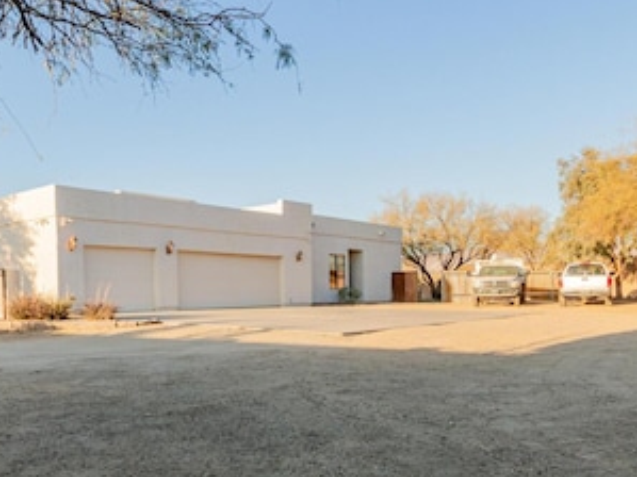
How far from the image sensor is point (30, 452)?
3872 millimetres

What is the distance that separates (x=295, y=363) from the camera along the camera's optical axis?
835 cm

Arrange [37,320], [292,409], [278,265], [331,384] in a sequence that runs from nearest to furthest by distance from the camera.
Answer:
[292,409], [331,384], [37,320], [278,265]

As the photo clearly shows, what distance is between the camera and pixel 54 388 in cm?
635

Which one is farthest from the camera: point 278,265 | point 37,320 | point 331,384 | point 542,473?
point 278,265

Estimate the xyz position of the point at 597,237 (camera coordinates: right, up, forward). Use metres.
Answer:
(11.25, -0.08, 24.52)

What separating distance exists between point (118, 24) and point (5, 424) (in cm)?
335

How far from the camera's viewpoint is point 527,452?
12.6 ft

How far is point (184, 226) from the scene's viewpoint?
967 inches

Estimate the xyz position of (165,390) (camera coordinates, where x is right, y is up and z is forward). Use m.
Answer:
(-1.63, -1.63, 6.19)

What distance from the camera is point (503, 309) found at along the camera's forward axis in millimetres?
22748

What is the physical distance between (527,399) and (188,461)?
3393 mm

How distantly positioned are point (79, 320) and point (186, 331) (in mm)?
4537

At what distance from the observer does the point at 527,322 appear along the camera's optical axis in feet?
51.0

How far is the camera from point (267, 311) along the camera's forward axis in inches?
873

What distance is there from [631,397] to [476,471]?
9.87 ft

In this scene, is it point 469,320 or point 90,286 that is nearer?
point 469,320

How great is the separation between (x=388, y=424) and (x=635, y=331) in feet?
33.5

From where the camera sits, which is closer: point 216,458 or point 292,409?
point 216,458

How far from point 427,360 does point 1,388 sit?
17.9 feet

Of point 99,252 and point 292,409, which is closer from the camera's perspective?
point 292,409

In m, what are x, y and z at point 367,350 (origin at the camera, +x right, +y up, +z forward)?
(0.81, -1.90, 9.85)

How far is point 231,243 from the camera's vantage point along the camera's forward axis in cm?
2649
